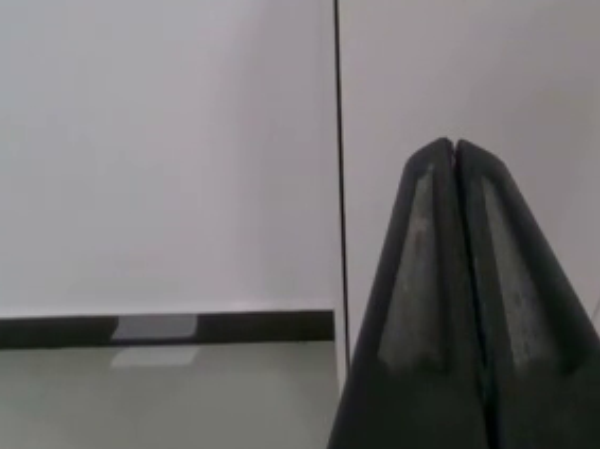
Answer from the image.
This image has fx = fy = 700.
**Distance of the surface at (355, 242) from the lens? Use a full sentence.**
The z-distance from the camera to the surface at (355, 242) is 55cm.

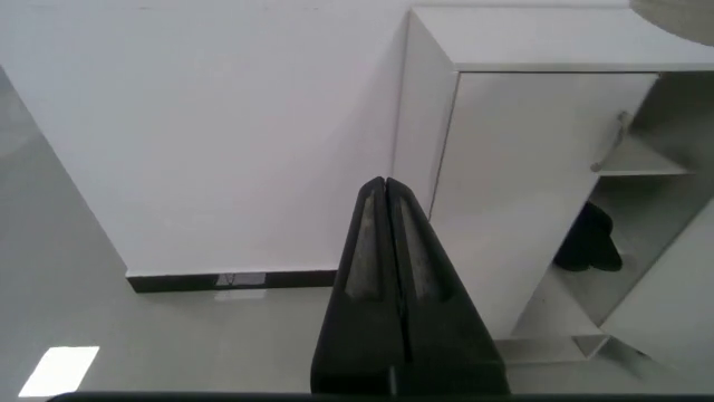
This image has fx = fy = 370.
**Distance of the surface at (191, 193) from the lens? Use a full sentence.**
The z-distance from the camera to the surface at (191, 193) is 74cm.

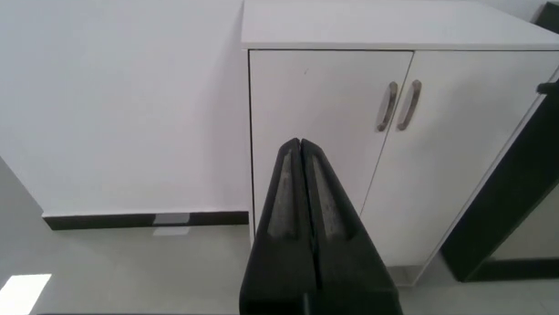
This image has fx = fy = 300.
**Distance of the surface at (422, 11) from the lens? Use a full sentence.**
The z-distance from the camera to the surface at (422, 11) is 54cm.

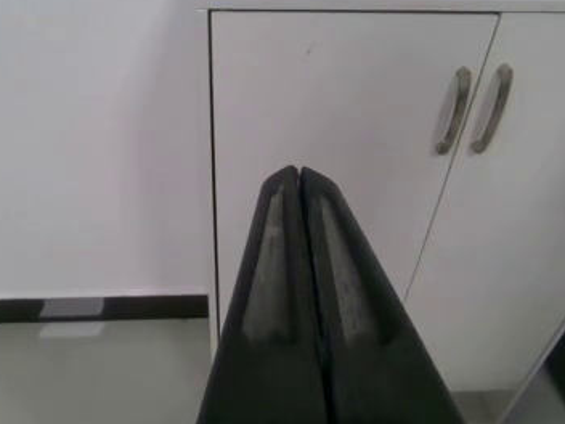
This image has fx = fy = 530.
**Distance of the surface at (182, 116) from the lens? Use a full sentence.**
The z-distance from the camera to the surface at (182, 116) is 70cm.

